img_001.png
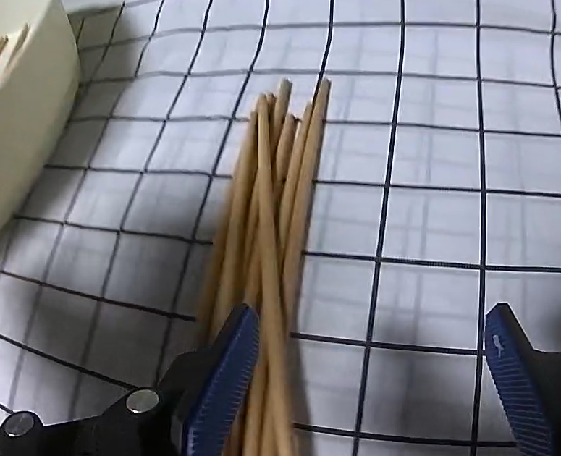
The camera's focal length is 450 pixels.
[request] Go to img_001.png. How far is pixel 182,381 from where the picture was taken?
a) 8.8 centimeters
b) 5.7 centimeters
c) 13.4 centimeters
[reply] a) 8.8 centimeters
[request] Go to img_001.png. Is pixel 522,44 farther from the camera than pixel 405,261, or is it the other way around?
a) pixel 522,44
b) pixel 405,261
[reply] a) pixel 522,44
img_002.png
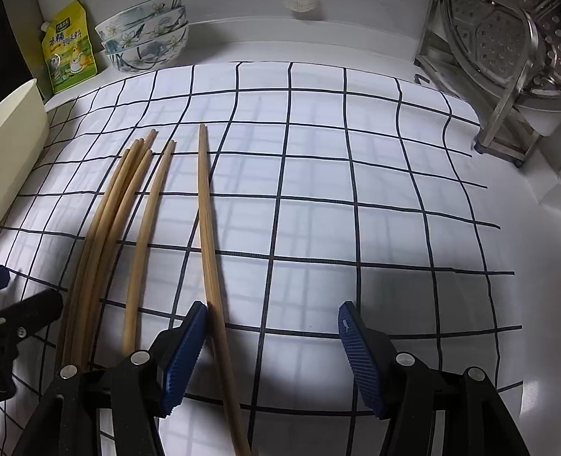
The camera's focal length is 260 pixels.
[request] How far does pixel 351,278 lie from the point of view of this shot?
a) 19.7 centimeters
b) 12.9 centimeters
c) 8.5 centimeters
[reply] b) 12.9 centimeters
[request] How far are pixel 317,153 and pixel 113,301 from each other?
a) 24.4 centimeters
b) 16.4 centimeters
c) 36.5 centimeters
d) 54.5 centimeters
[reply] b) 16.4 centimeters
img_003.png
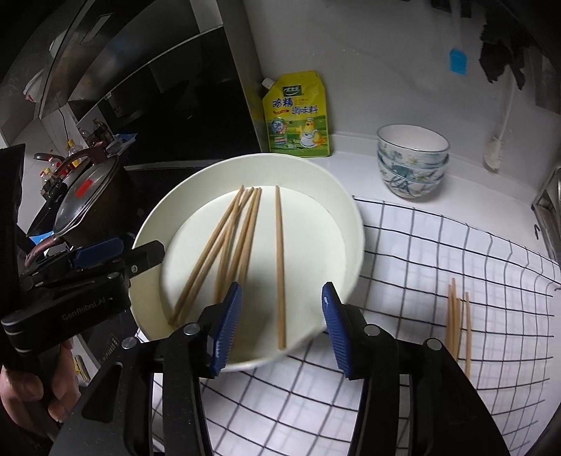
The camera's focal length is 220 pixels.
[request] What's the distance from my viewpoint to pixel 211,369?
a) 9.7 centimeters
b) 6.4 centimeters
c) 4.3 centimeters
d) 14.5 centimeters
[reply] b) 6.4 centimeters
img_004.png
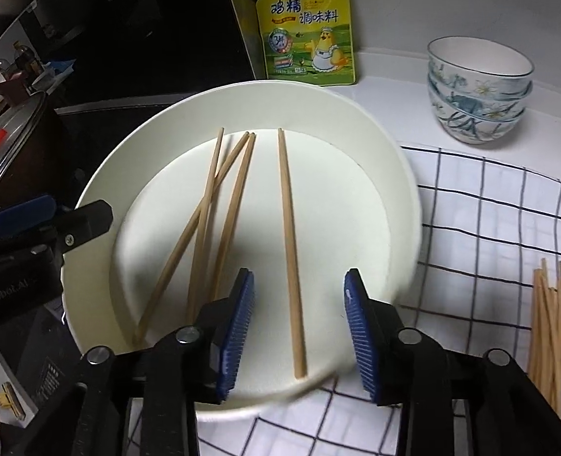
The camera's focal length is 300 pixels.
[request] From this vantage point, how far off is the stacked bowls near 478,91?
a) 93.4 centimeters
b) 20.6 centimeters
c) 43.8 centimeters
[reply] b) 20.6 centimeters
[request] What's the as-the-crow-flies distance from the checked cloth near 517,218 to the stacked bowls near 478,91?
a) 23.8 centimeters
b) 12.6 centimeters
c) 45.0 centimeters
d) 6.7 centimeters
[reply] b) 12.6 centimeters
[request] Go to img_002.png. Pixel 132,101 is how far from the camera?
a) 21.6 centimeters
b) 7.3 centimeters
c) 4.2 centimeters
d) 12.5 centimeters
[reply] a) 21.6 centimeters
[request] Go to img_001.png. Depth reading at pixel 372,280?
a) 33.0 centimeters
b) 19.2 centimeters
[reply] b) 19.2 centimeters
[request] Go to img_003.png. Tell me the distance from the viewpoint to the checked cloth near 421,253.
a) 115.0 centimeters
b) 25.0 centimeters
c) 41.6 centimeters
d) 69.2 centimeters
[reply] b) 25.0 centimeters
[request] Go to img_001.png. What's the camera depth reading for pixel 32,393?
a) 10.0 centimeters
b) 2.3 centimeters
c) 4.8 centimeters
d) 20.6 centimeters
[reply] d) 20.6 centimeters
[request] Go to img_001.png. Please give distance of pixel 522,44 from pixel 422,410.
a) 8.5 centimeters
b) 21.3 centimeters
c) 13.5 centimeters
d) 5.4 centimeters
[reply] b) 21.3 centimeters
